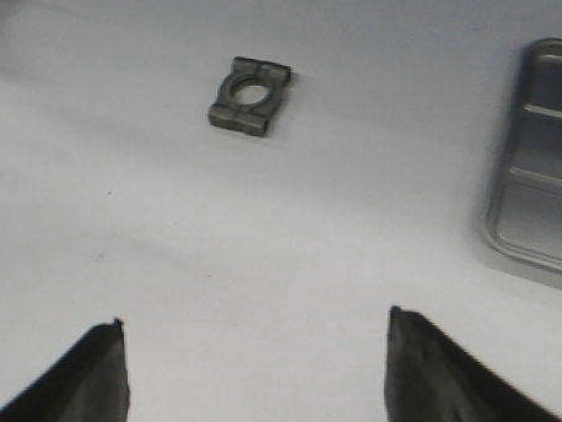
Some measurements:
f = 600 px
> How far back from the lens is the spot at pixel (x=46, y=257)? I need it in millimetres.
It's 352 millimetres away.
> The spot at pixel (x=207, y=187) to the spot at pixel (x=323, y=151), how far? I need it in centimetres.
approx 7.3 centimetres
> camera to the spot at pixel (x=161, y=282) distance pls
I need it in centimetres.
The depth is 33.6 centimetres.
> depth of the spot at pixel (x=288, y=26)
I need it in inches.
The depth is 16.4 inches.
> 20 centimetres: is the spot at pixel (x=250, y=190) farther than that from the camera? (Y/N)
Y
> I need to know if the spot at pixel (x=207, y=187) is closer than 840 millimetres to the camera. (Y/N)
Y
